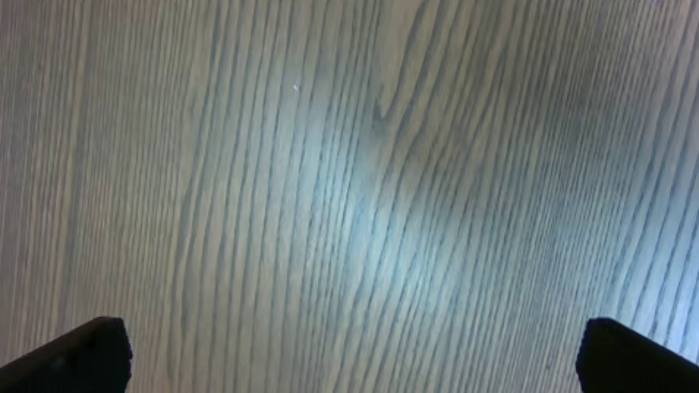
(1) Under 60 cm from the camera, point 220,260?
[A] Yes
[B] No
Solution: [A]
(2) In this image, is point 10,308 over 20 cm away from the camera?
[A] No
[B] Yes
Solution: [B]
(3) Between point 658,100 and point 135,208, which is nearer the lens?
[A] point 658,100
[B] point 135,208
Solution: [A]
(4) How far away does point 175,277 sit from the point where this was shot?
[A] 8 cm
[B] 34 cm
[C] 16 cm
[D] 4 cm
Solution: [B]
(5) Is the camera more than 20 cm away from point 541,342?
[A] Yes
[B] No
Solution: [A]
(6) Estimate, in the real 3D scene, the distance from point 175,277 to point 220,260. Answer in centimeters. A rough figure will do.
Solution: 4 cm
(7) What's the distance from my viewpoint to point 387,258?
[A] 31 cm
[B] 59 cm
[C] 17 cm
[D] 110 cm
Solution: [A]
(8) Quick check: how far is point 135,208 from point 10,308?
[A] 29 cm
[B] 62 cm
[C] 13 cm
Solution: [C]
